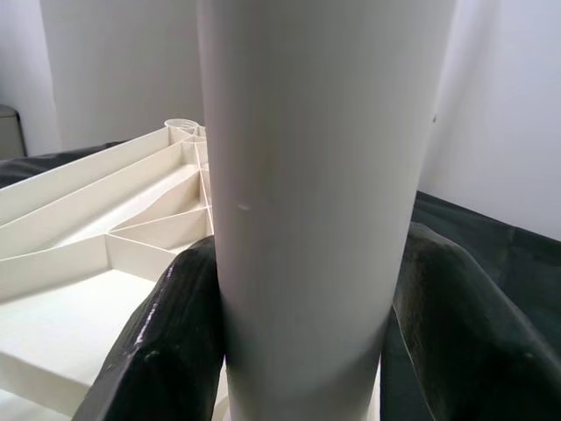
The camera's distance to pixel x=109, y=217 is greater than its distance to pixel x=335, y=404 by 30.4 centimeters.
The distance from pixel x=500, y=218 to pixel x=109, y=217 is 52.2 centimeters.
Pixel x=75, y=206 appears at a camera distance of 35.2 centimeters.
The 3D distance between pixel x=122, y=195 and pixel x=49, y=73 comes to 66.6 centimeters.
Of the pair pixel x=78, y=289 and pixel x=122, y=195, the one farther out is pixel x=122, y=195.
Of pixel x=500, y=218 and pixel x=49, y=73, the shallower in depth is pixel x=500, y=218.
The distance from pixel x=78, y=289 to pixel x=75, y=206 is 10.8 centimeters.
